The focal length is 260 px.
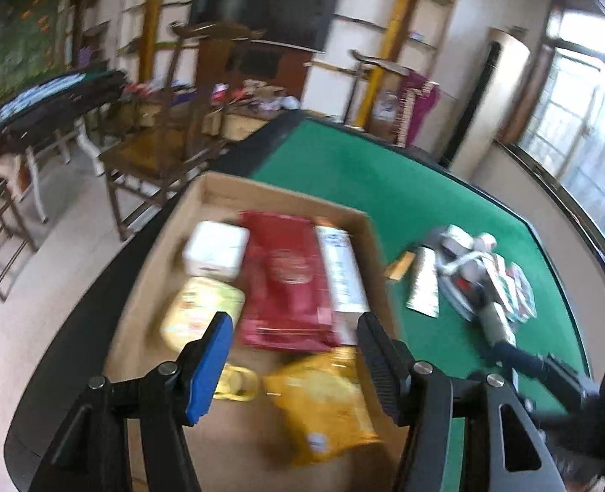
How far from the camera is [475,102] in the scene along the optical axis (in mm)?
1376

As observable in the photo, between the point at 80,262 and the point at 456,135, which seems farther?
the point at 456,135

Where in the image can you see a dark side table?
(39, 112)

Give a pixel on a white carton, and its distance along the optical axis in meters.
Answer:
(216, 247), 0.221 meters

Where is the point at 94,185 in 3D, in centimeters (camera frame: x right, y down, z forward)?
(-140.1, -41.6, 130.3)

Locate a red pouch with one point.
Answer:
(288, 285)

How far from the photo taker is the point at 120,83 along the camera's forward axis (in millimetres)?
1053

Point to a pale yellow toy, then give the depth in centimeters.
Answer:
(201, 309), 18.1 centimeters

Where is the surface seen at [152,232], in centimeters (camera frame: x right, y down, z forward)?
(-16.3, -1.6, 24.8)

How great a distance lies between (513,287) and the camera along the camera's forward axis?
0.994ft

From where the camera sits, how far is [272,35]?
5.124 feet

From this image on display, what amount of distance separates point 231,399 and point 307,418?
0.186 feet

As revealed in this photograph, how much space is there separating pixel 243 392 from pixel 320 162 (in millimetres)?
408

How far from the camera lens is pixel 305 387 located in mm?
151

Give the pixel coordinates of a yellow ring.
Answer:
(237, 382)

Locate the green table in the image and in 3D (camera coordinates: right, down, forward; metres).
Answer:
[380, 184], at (0.150, -0.117, 0.471)

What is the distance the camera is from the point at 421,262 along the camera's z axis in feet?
1.010

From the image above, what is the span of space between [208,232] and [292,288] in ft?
0.311

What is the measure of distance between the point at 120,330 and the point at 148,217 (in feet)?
4.308

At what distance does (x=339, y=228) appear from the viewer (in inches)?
12.29

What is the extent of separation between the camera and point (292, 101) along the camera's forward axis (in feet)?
6.298

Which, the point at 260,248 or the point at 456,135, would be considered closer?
the point at 260,248

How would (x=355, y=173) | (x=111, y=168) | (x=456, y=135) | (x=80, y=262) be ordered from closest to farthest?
1. (x=355, y=173)
2. (x=111, y=168)
3. (x=80, y=262)
4. (x=456, y=135)
